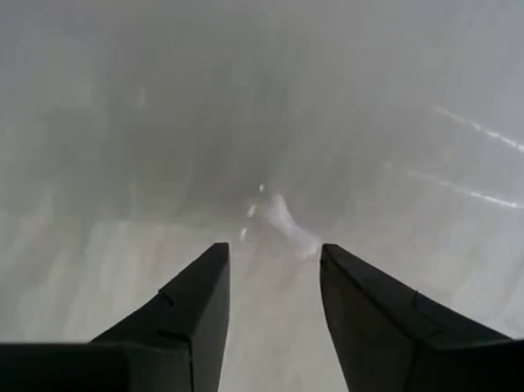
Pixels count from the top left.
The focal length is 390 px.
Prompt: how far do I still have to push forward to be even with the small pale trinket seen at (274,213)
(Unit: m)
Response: 0.021m

